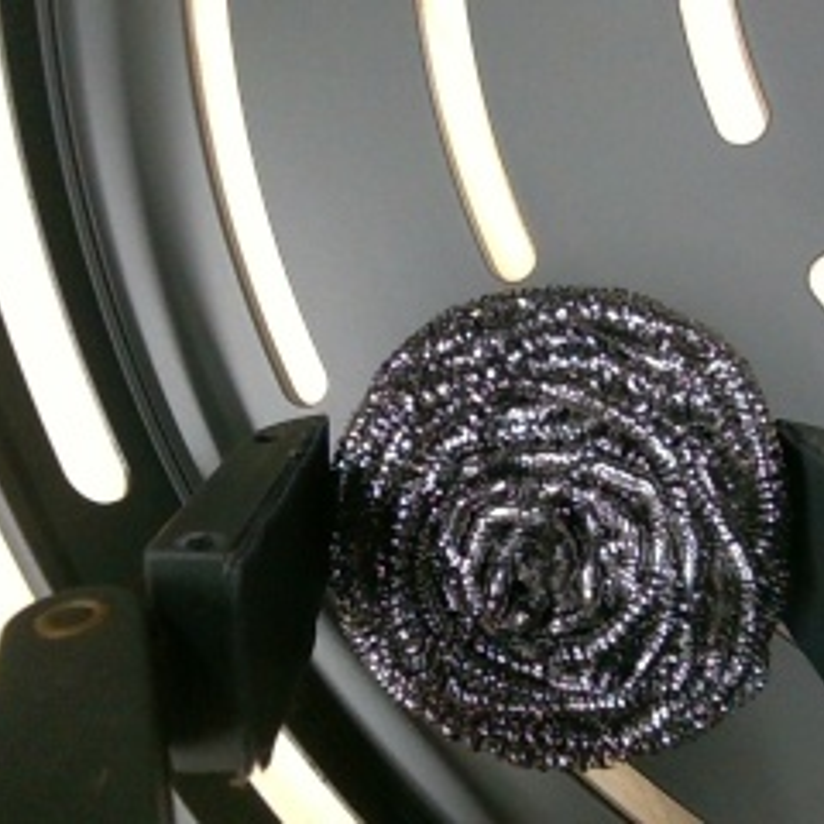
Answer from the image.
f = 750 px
The image puts the round steel scourer at a depth of 7.1 centimeters.
The width across the round steel scourer works out to 4.6 centimeters.
